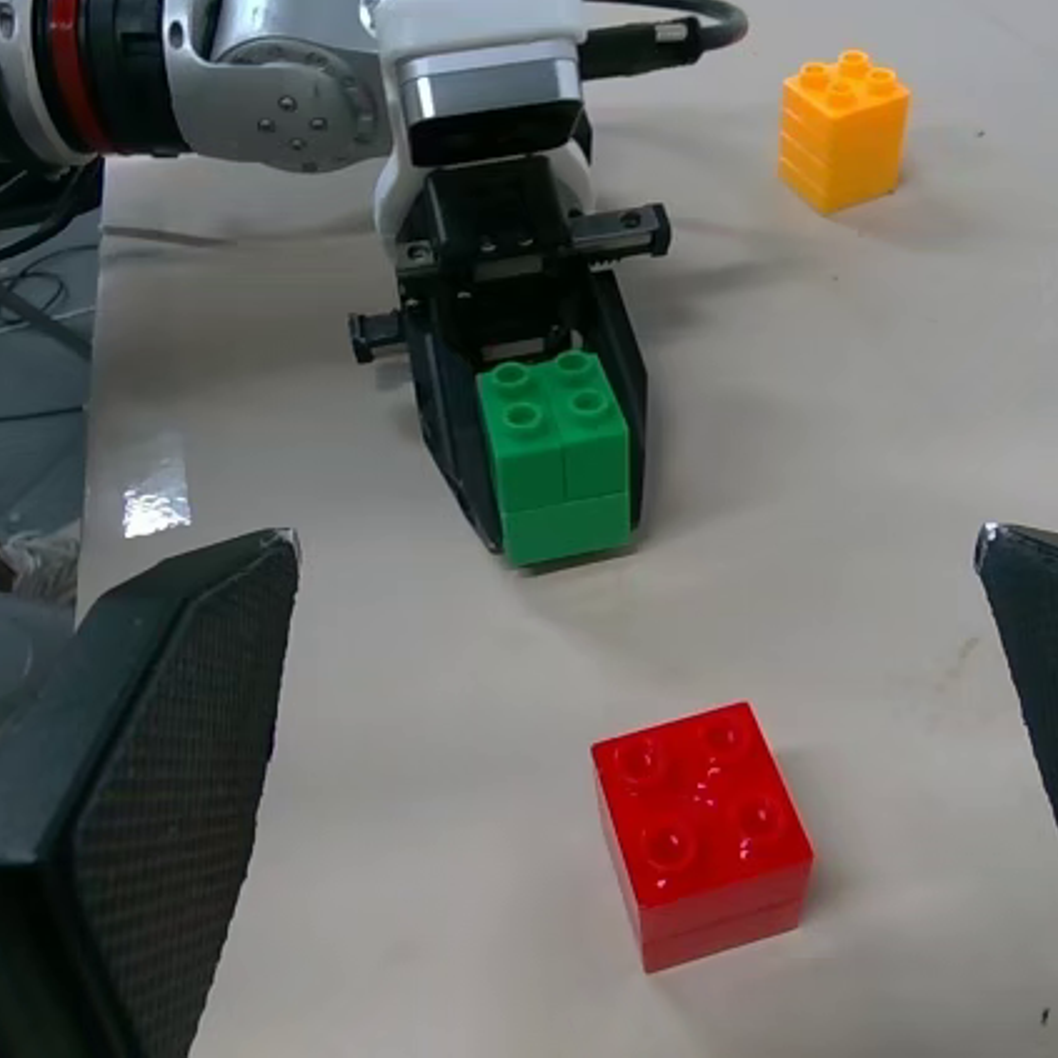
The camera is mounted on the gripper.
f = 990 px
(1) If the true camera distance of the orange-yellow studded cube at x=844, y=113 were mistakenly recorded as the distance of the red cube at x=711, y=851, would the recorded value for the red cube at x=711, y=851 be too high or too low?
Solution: too high
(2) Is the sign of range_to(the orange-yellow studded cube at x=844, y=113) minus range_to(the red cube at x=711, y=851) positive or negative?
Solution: positive
